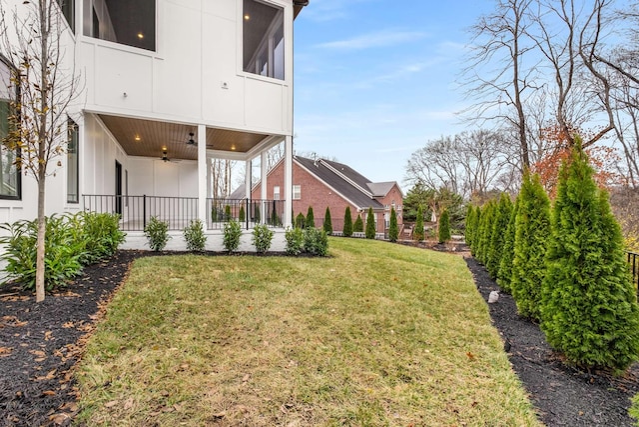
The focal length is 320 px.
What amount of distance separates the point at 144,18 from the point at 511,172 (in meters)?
23.6

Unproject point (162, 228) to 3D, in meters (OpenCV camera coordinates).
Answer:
(-3.54, 0.34, 7.29)

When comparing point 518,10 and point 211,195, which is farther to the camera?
point 211,195

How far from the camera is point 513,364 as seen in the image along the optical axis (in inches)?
127

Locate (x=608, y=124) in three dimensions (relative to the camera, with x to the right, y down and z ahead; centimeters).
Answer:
(1098, -337, 1229)

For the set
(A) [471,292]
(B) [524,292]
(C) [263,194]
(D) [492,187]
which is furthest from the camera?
(D) [492,187]

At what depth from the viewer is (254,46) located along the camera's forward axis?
9492mm

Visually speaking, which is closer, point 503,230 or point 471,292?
point 471,292

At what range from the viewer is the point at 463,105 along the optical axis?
13898 millimetres

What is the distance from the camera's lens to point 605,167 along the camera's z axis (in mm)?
12266

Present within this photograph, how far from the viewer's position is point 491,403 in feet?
8.30

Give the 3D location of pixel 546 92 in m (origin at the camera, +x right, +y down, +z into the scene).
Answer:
(10.27, -5.46, 14.62)

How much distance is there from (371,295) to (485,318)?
1664 millimetres

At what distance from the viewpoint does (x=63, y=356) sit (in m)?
2.67

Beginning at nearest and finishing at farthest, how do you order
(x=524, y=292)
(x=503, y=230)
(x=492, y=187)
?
(x=524, y=292) → (x=503, y=230) → (x=492, y=187)

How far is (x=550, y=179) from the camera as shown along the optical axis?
40.3ft

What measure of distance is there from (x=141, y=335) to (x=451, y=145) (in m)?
32.9

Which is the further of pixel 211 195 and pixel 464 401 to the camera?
pixel 211 195

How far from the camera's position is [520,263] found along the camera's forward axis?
187 inches

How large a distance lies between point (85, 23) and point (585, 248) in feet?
30.1

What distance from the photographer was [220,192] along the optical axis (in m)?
27.9

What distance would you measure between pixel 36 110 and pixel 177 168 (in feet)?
31.9

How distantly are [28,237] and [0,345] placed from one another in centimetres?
178
